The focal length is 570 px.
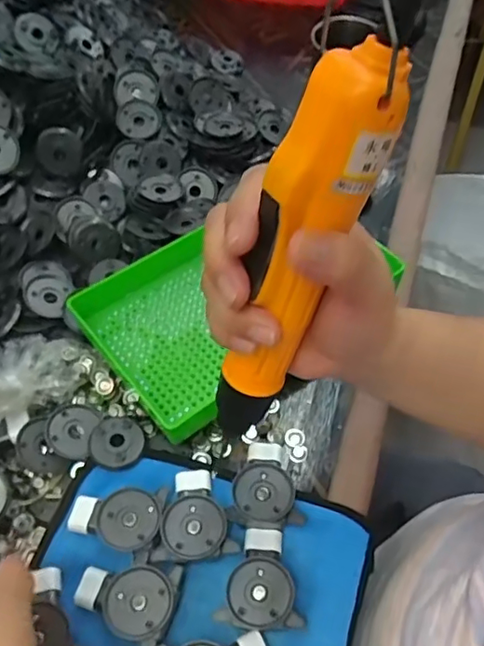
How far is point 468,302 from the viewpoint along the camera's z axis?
796 millimetres

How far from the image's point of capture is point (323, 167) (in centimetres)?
20.1

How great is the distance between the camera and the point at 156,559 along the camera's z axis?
366mm

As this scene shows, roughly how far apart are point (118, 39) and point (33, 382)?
0.395 metres

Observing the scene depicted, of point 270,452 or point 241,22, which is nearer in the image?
point 270,452

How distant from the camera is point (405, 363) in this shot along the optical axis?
0.298 metres

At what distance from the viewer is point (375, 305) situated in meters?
0.245

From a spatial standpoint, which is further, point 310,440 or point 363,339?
point 310,440

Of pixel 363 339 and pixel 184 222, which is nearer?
pixel 363 339

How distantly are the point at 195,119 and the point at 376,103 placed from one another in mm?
463

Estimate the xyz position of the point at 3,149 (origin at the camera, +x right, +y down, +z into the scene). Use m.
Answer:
(-0.207, -0.148, 0.518)

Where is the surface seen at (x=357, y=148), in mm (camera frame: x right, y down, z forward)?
(39, -58, 198)

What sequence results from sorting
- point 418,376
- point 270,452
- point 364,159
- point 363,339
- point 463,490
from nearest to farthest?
point 364,159
point 363,339
point 418,376
point 270,452
point 463,490

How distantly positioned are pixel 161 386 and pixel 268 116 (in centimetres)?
34.6

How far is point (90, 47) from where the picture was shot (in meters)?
0.606

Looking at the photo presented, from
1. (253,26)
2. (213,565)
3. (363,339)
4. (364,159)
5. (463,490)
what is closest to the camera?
(364,159)

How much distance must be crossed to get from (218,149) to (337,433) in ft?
1.038

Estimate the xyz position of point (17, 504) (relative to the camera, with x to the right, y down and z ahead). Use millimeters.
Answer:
(-160, 131, 399)

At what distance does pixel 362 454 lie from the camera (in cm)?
41.7

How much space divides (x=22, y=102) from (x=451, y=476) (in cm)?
51.7

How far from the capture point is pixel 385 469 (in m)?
0.521

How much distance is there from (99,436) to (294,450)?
0.147 metres

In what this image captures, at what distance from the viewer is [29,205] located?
1.758ft
